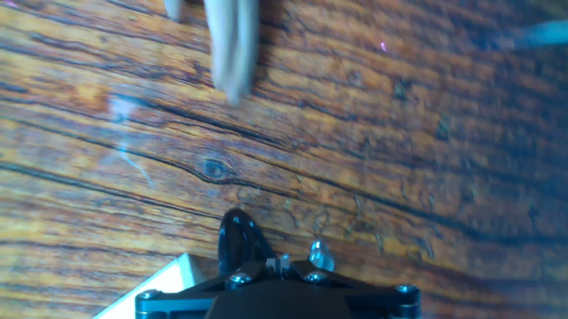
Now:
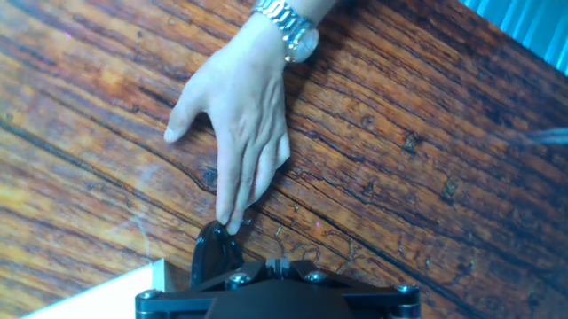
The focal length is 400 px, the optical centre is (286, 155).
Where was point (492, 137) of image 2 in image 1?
[479, 64]
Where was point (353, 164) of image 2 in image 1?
[346, 123]
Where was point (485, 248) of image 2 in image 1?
[484, 174]
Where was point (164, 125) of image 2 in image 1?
[153, 128]
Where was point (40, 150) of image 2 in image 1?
[41, 180]
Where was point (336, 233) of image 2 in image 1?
[342, 193]
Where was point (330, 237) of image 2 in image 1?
[336, 198]
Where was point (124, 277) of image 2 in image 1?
[154, 278]
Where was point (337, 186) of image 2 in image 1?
[335, 149]
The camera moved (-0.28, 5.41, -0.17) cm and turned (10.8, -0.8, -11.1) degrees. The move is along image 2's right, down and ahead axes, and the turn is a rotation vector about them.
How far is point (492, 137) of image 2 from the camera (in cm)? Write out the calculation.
Match in image 1: (479, 64)
Lens distortion: small
With the camera's turn undone = (479, 64) rotated by (-10.8, 0.8, 11.1) degrees = (489, 179)
Parallax in y = 179 - 137 = 42 px
Pixels from centre = 179 - 155 = 24 px
Depth = (focal length * move down - pixels from centre * move ahead) / parallax = (400 * 5.41 - 24 * (-0.17)) / 42 = (2164 - (-4.08)) / 42 = 2168.08 / 42 = 51.6 cm
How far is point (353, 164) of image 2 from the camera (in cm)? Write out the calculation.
Match in image 1: (346, 123)
Lens distortion: small
With the camera's turn undone = (346, 123) rotated by (-10.8, 0.8, 11.1) degrees = (350, 211)
Parallax in y = 211 - 164 = 47 px
Pixels from centre = 211 - 155 = 56 px
Depth = (focal length * move down - pixels from centre * move ahead) / parallax = (400 * 5.41 - 56 * (-0.17)) / 47 = (2164 - (-9.52)) / 47 = 2173.52 / 47 = 46.2 cm
